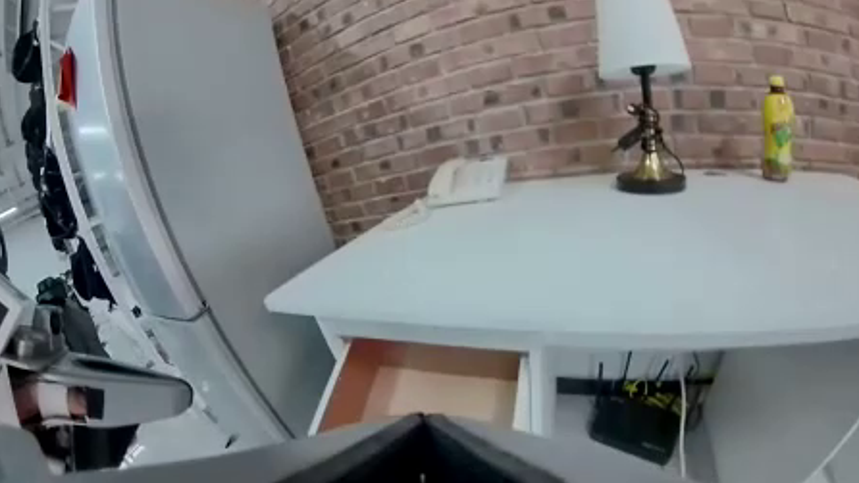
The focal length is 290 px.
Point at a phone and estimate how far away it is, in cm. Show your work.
Position in the image: (465, 177)
Edge pixels: (428, 186), (508, 174)
Size in pixels = √((508 − 428)² + (186 − 174)²) = 81 px
True size ≈ 18.4 cm
Distance = focal length × true size / size in pixels = 290 × 18.4 / 81 = 65.9 cm
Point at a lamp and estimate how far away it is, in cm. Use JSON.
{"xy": [640, 47], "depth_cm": 31.1}
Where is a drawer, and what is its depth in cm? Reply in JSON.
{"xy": [428, 381], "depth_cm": 47.9}
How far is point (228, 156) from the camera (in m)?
0.626
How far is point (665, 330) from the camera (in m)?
0.168
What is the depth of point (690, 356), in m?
0.667
